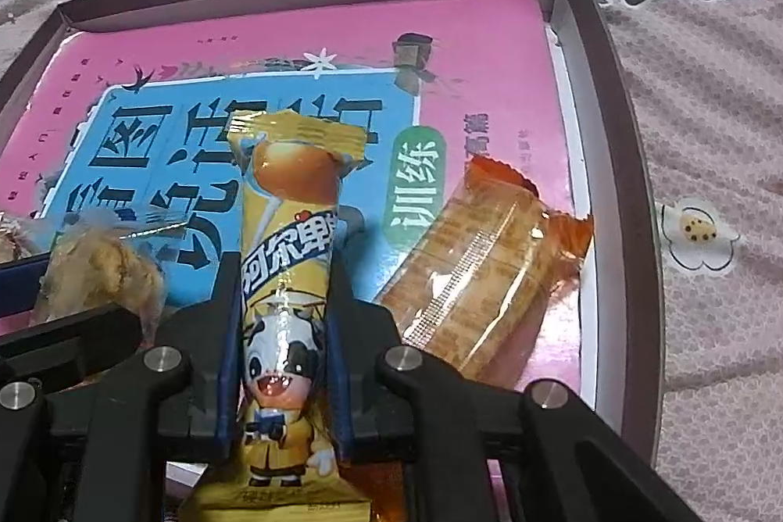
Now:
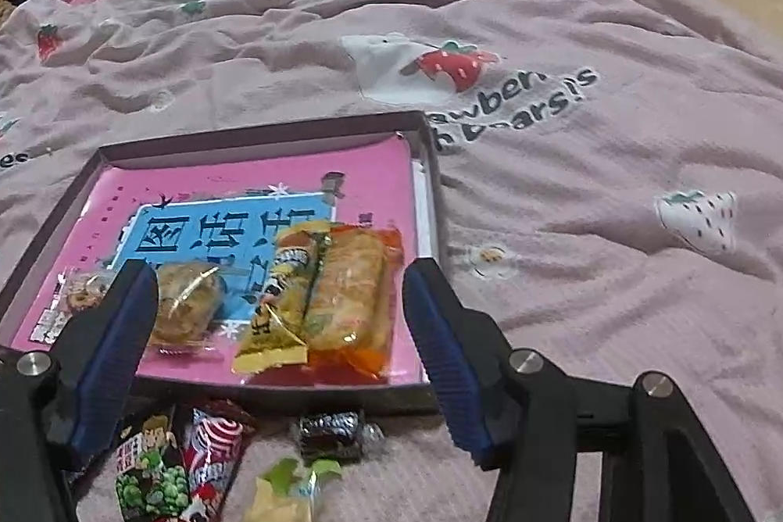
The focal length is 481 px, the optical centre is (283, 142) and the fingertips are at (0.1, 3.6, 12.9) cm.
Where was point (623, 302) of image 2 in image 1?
out of view
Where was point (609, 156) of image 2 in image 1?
out of view
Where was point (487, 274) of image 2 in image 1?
[689, 264]
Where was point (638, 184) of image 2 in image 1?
out of view
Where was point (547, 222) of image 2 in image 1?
[770, 173]
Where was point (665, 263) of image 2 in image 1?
out of view
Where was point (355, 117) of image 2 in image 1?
out of view
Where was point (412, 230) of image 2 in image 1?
[560, 153]
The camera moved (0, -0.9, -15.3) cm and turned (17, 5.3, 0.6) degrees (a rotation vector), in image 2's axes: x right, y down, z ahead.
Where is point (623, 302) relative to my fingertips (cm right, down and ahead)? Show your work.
In image 1: out of view, so can't triangulate
Depth by eye ≈ 19.9 cm
Right of the camera ≈ 18.2 cm
Down from the camera ≈ 8.5 cm
From the fingertips = (right, down, depth) - fingertips = (18.2, 8.5, 19.9) - (0.1, 3.6, 12.9) = (18.1, 4.9, 7.0) cm
Between the fingers? no
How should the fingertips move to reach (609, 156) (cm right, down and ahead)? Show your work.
In image 1: out of view, so can't triangulate
Depth by eye ≈ 27.6 cm
Right of the camera ≈ 22.5 cm
Down from the camera ≈ 1.0 cm
From the fingertips = (right, down, depth) - fingertips = (22.5, 1.0, 27.6) - (0.1, 3.6, 12.9) = (22.4, -2.6, 14.7) cm
Between the fingers? no
